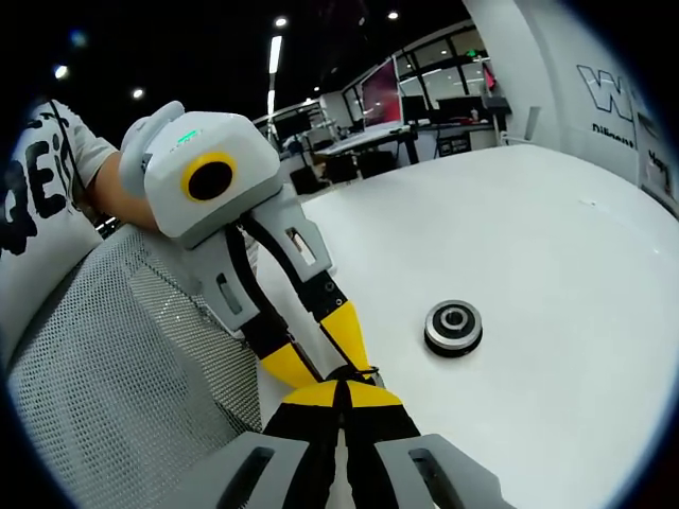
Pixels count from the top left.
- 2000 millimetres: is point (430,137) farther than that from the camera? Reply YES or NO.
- NO
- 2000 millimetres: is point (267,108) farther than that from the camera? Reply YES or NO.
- YES
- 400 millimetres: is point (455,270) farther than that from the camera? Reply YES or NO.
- NO
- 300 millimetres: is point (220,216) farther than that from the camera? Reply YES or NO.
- NO
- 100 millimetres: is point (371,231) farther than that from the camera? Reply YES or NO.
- YES
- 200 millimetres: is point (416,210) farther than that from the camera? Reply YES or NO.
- YES
